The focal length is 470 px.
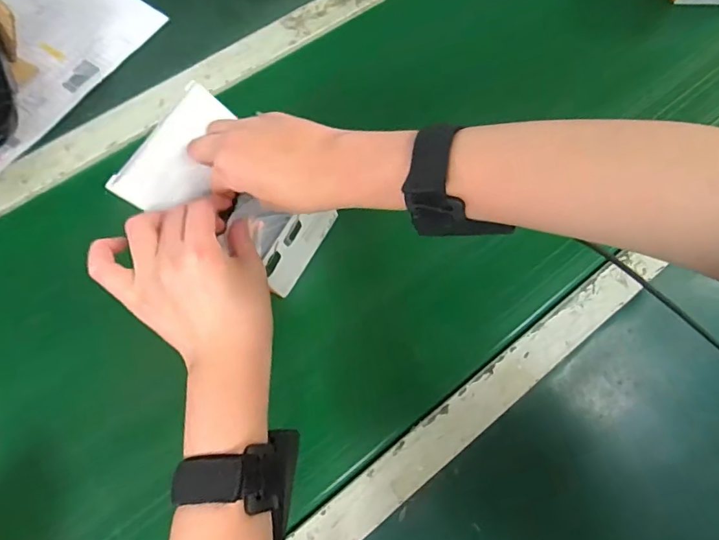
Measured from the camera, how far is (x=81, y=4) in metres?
0.545

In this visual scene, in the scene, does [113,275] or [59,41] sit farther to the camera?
[59,41]

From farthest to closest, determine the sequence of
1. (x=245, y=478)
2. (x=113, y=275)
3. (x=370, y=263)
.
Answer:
(x=370, y=263)
(x=113, y=275)
(x=245, y=478)

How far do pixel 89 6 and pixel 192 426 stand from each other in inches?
19.75

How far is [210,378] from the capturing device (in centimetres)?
30.3

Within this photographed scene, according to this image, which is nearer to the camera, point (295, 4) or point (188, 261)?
point (188, 261)

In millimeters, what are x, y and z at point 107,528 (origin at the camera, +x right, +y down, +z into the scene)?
(-205, 212, 444)

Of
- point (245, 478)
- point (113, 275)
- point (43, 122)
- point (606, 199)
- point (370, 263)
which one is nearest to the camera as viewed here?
point (606, 199)

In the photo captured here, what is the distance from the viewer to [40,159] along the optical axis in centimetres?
50.7

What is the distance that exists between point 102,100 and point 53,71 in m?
0.062

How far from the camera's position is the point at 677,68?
1.665ft

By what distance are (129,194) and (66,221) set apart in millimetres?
198

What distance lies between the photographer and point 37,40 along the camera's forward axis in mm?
537

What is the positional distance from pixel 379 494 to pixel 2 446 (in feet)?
1.051

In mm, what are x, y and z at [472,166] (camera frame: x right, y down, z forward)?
(61, -55, 238)

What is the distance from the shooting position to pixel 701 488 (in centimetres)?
40.6

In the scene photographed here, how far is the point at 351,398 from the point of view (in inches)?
17.97

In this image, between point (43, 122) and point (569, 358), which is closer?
point (569, 358)

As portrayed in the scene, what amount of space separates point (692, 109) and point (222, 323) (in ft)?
1.757

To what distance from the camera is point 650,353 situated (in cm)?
43.1

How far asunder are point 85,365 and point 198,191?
22.3 cm

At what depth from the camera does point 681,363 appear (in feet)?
1.389

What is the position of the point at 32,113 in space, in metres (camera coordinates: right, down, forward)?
(-0.330, -0.163, 0.515)
